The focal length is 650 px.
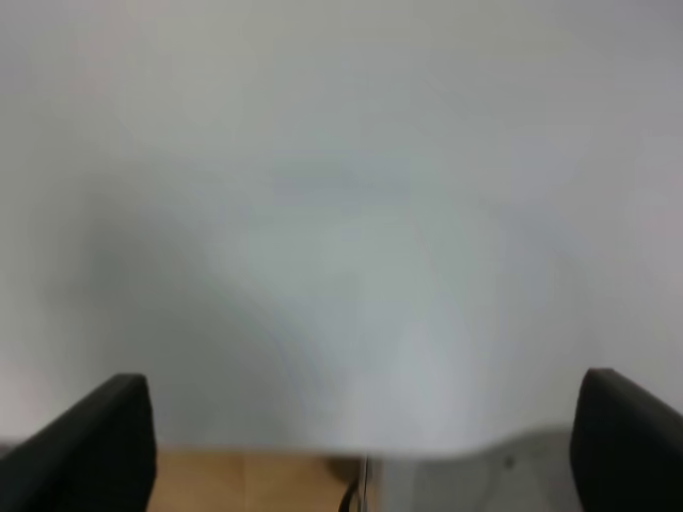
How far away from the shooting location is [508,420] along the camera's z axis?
0.27m

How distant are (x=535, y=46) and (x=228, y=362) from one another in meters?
0.17

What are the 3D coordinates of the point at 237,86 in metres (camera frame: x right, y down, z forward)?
(-0.035, -0.056, 0.222)

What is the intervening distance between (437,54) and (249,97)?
0.212 ft

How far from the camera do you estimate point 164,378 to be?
270 mm

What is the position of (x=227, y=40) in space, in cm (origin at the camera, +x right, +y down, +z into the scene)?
(-3.7, -7.0, 21.6)

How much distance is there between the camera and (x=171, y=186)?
9.31 inches

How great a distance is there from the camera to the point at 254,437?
0.28 m

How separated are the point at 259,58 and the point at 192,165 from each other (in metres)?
0.04

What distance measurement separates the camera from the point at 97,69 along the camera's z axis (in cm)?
22.2

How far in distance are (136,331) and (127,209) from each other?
5.2cm

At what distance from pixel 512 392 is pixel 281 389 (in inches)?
3.74

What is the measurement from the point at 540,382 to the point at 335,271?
0.313 feet

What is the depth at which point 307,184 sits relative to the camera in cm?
23.4

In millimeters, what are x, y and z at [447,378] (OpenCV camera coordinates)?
(44, 51, 264)

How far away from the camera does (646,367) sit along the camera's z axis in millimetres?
258

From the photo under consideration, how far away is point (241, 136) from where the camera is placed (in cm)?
22.8

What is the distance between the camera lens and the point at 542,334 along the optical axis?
25.4 centimetres
